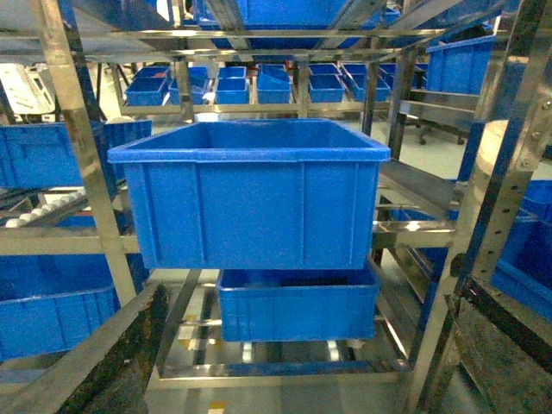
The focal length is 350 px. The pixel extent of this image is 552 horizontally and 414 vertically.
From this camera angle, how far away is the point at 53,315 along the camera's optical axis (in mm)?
848

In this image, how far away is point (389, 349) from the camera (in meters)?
1.204

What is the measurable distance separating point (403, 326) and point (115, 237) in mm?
794

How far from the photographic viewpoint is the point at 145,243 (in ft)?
1.553

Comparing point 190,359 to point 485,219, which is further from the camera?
point 190,359

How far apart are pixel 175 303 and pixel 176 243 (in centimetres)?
61.6

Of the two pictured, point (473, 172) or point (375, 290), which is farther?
point (375, 290)

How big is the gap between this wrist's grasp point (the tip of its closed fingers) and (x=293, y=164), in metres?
0.333

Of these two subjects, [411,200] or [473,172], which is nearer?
[473,172]

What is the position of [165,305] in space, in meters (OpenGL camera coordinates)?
(-0.036, -0.027, -0.105)

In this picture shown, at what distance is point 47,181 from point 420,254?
1.133 metres

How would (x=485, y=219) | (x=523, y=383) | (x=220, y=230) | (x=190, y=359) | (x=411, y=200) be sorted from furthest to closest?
(x=190, y=359) > (x=411, y=200) > (x=485, y=219) > (x=220, y=230) > (x=523, y=383)

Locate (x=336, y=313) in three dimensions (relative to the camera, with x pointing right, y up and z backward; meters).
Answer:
(0.135, -0.251, -0.911)

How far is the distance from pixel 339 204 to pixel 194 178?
7.21 inches

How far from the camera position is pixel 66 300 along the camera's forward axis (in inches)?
33.31

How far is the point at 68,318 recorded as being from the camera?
85.9 centimetres

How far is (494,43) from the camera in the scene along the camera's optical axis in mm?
523

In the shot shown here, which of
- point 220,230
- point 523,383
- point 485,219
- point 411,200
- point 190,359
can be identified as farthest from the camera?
point 190,359

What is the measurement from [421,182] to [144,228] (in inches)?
26.45

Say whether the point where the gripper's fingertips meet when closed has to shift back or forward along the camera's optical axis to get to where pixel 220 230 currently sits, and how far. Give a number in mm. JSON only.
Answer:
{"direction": "forward", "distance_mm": 362}

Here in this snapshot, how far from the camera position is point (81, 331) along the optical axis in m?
0.878

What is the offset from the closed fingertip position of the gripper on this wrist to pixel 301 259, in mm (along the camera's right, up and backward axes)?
(14, -34, -373)

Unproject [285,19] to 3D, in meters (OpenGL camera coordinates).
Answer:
(0.001, 0.467, -0.819)

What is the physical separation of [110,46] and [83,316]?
66.7 cm

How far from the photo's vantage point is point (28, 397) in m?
0.061

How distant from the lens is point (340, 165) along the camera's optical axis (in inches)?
16.71

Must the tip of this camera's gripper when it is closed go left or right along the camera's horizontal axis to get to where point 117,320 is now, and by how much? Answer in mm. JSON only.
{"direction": "left", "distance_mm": 47}
